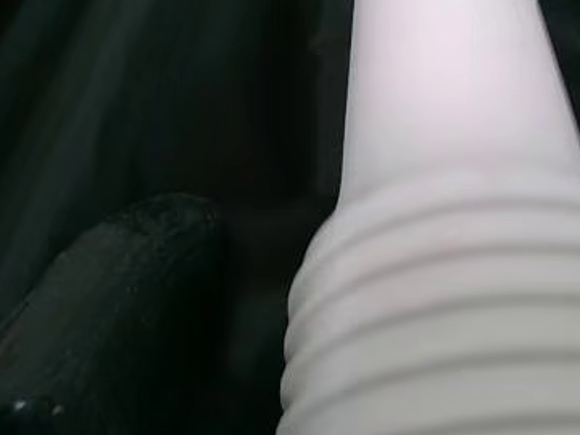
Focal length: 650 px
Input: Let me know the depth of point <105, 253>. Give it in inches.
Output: 2.8
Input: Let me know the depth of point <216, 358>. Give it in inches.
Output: 3.6
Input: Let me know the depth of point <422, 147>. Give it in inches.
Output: 3.0
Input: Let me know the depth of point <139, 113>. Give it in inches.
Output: 4.8
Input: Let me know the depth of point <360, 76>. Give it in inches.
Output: 3.7
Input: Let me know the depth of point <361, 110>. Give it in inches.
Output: 3.5
